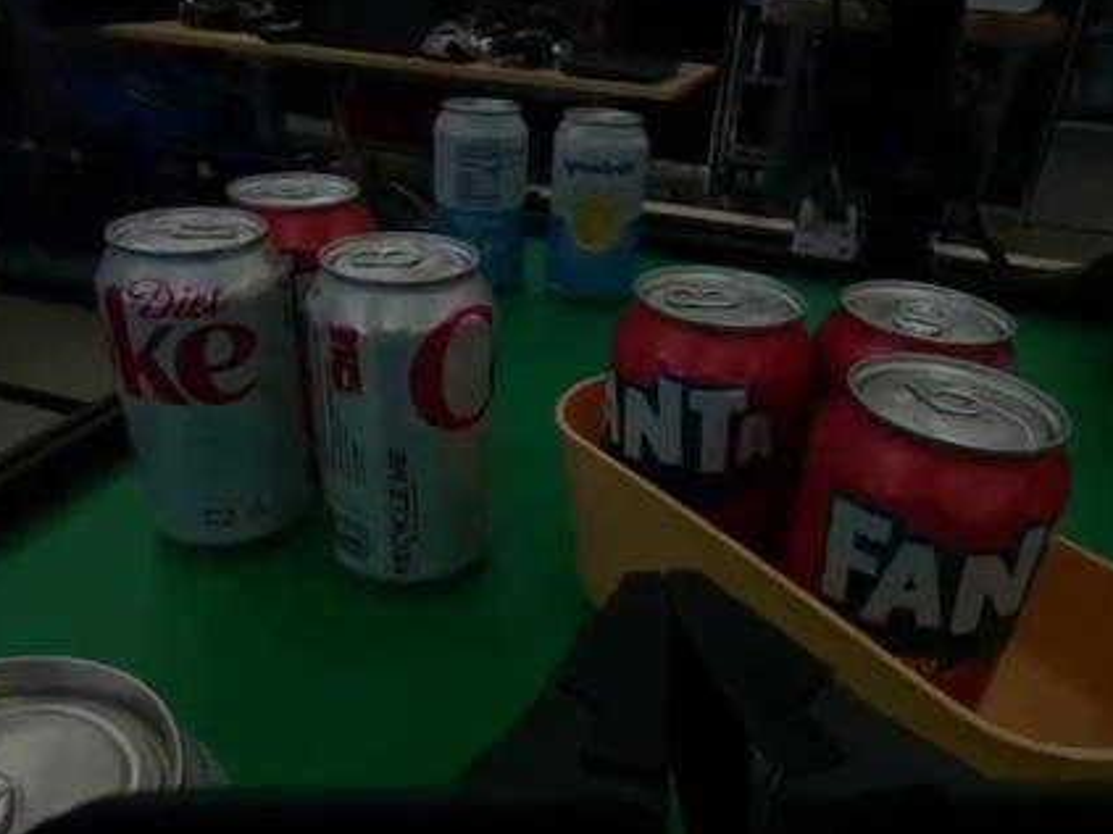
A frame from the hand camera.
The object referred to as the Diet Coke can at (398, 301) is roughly 12.6 cm long.
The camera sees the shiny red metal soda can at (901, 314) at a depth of 27.1 cm.
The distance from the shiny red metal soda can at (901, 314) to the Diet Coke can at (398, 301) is 16.1 cm.
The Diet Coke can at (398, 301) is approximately 5.9 cm in width.
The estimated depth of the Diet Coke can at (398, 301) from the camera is 27.4 cm.
